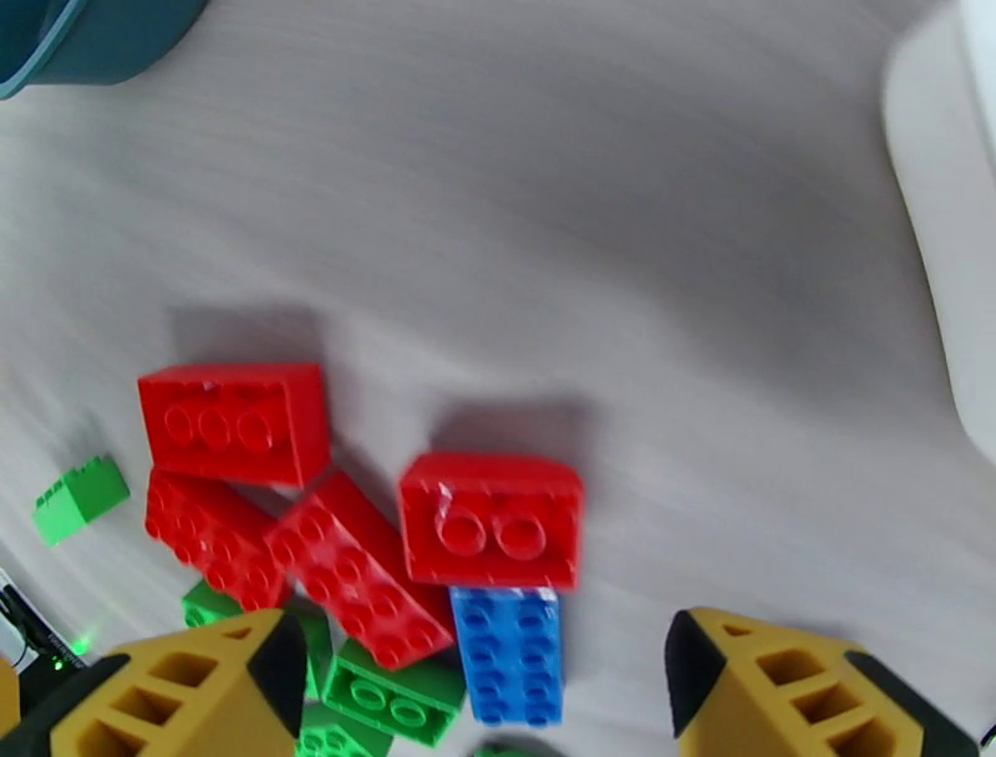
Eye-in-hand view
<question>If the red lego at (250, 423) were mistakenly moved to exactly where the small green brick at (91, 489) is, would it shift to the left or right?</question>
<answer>Left</answer>
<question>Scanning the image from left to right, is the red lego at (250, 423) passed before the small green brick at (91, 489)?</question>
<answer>No</answer>
